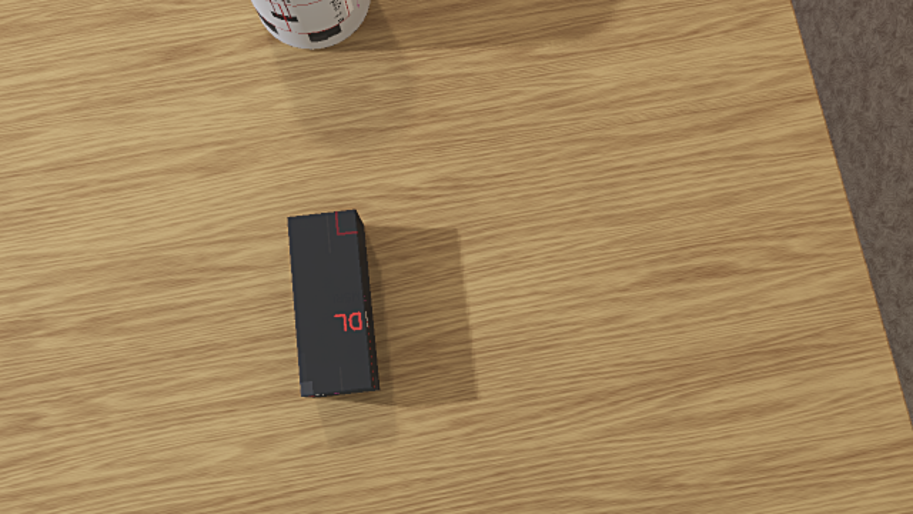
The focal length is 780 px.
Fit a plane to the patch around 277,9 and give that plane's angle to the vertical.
~0°
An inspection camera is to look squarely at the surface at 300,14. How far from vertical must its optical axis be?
~90°
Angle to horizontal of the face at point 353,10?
~90°
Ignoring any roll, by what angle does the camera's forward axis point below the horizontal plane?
~79°
